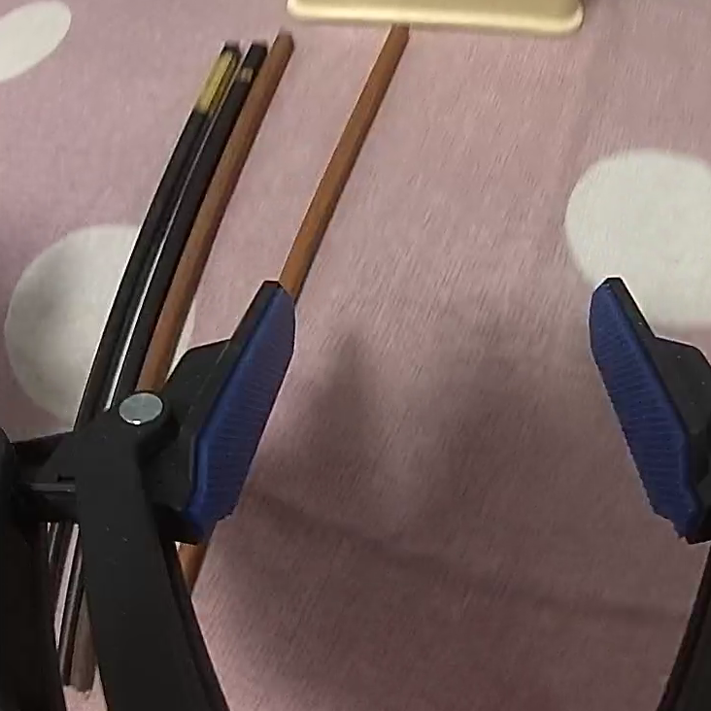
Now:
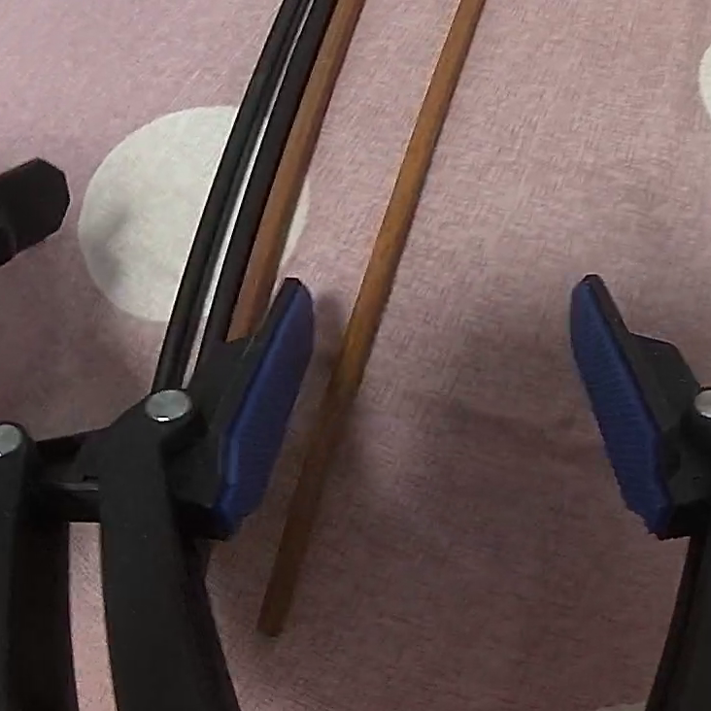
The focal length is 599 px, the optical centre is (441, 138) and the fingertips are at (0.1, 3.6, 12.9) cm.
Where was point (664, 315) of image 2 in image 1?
[502, 446]
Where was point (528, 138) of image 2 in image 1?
[390, 273]
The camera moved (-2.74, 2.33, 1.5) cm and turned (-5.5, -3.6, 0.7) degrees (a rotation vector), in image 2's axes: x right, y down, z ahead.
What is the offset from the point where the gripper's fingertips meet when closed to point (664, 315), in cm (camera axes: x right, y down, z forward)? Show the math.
Match in image 1: (502, 446)
Lens distortion: too large to triangulate
Depth ≈ 12.8 cm
Right of the camera ≈ 5.2 cm
Down from the camera ≈ 4.1 cm
Offset = (right, down, depth) − fingertips = (5.2, 4.1, 12.8) − (0.1, 3.6, 12.9) = (5.1, 0.5, -0.1) cm
Would the fingertips close on that exact spot? no
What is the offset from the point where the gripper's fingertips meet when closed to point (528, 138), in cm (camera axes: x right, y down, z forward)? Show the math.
Match in image 1: (390, 273)
Lens distortion: small
Corrected for the turn = (390, 273) rotated by (5.5, 3.6, -0.7) degrees = (430, 214)
Parallax in x = 430 − 528 = -98 px
Pixels from centre = 430 − 441 = -11 px
Depth = (focal length × move right − pixels from centre × move ahead) ÷ parallax = (599 × (-2.74) − (-11) × 1.5) ÷ (-98) = (-1641.26 − (-16.5)) ÷ (-98) = -1624.76 ÷ (-98) = 16.6 cm
Right of the camera = (x − centre x) × depth ÷ focal length = (528 − 441) × 16.6 ÷ 599 = 2.4 cm
Down from the camera = (y − centre y) × depth ÷ focal length = (138 − 138) × 16.6 ÷ 599 = 0.0 cm
Offset = (right, down, depth) − fingertips = (2.4, 0.0, 16.6) − (0.1, 3.6, 12.9) = (2.3, -3.6, 3.7) cm
Would the fingertips close on that exact spot? no
